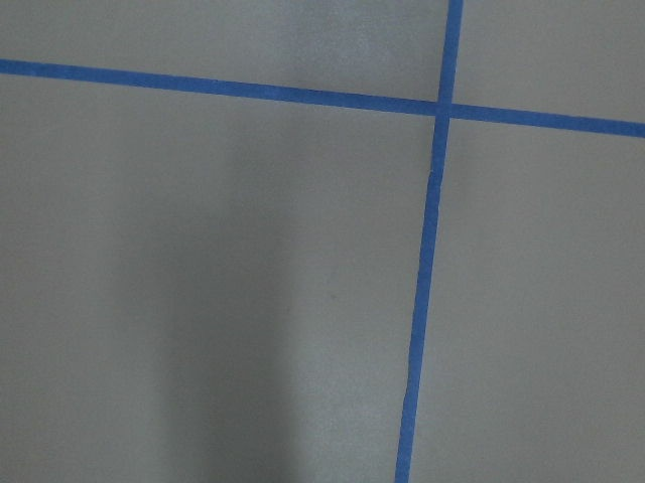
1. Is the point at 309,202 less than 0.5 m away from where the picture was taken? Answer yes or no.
yes
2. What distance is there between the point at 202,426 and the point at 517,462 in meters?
0.232
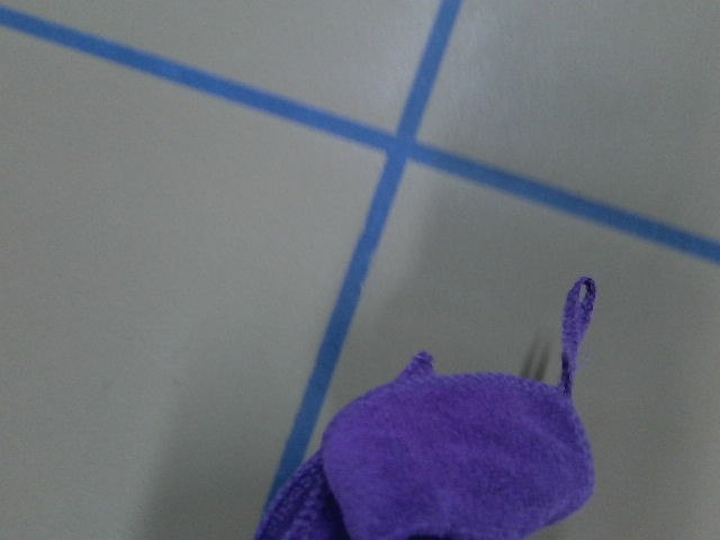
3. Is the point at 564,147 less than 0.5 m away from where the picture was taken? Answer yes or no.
yes
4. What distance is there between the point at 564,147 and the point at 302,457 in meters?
0.230
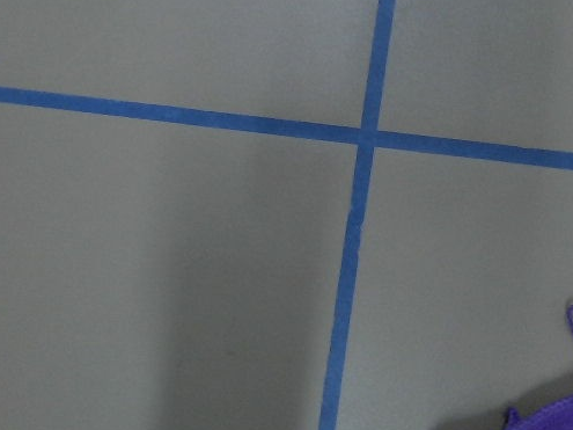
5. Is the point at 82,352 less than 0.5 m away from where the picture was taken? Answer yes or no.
yes
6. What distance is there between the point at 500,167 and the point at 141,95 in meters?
0.222
